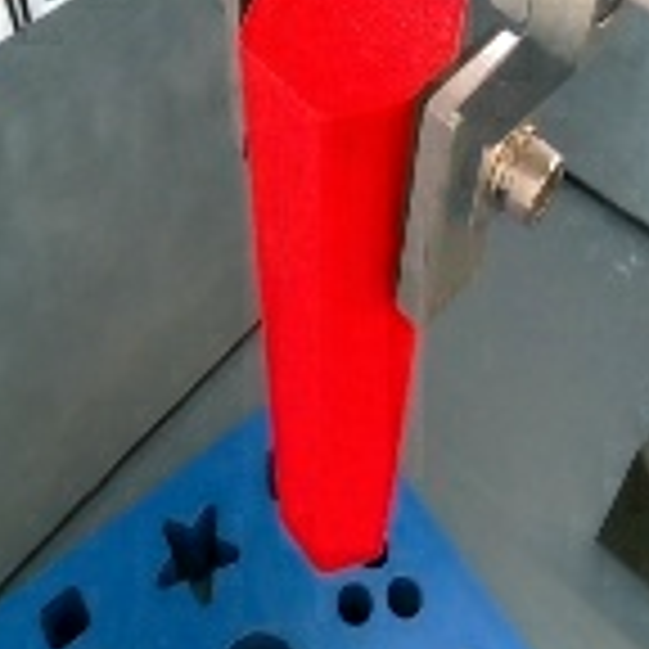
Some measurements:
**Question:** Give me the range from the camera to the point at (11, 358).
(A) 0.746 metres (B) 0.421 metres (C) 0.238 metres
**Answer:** B

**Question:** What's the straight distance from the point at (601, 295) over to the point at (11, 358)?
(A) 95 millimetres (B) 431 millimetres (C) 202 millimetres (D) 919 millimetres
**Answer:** B

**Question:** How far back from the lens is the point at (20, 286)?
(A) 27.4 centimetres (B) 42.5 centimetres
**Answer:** B

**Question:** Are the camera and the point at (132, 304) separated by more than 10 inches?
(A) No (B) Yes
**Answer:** B

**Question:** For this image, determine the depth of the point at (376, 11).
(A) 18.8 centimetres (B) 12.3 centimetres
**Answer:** B

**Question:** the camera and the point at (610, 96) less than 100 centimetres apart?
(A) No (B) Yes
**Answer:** B

